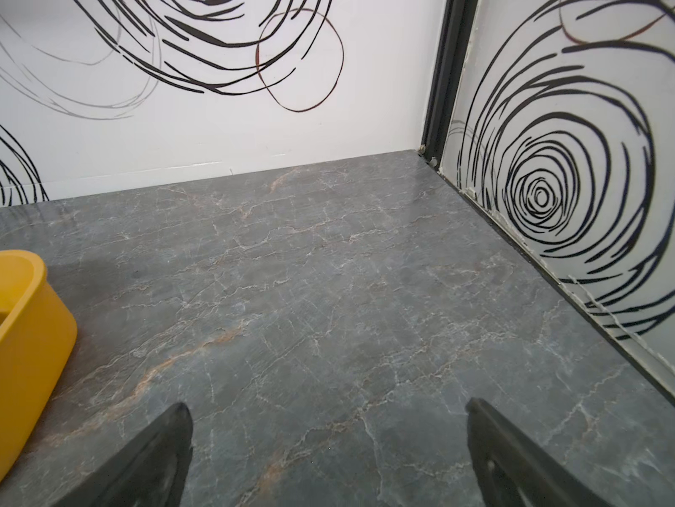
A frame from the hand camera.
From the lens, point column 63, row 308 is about 211 millimetres away.
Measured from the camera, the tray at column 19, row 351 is 163 millimetres away.
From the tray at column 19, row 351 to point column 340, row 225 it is 271 millimetres.
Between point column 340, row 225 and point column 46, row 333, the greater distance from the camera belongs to point column 340, row 225.
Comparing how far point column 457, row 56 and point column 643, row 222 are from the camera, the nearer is point column 643, row 222.
